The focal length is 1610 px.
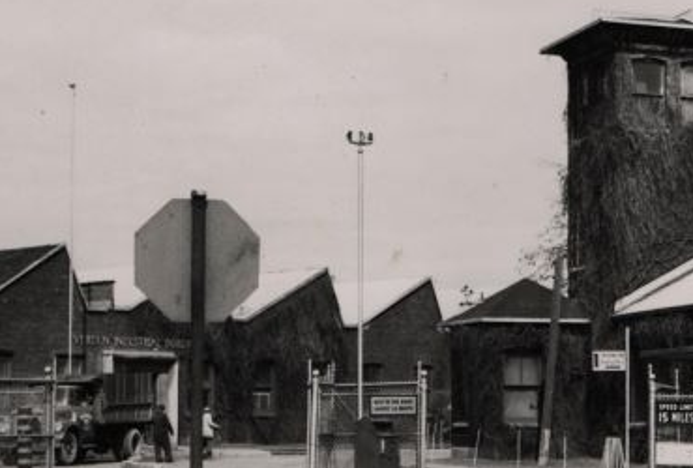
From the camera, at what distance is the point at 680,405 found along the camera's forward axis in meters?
28.4

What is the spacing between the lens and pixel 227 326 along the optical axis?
204ft

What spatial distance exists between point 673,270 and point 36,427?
2102 centimetres

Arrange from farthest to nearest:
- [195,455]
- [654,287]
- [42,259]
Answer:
[42,259], [654,287], [195,455]

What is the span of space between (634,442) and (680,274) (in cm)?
567

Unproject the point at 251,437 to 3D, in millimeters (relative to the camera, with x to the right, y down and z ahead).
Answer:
(-3471, 7530, 60223)

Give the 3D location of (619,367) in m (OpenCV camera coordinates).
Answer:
(5.59, 2.76, 32.74)

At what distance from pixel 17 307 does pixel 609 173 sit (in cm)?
2191

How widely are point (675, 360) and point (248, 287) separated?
2352cm

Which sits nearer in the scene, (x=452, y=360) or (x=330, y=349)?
(x=452, y=360)

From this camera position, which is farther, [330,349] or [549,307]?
[330,349]

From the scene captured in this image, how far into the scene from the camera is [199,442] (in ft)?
30.7

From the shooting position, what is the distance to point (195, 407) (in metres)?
8.86

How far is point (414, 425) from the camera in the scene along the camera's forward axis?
90.0ft

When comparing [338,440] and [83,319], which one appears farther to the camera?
[83,319]

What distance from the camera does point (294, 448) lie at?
54.2 metres

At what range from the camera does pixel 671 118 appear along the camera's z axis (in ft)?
144

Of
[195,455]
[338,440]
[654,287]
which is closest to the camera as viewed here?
[195,455]

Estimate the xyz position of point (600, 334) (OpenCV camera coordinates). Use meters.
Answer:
(6.72, 2.66, 42.31)

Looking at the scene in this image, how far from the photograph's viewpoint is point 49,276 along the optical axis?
186 ft

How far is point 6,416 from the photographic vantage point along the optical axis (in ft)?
136

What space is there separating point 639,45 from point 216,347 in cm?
2416

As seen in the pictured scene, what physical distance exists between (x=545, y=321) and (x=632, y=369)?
287cm
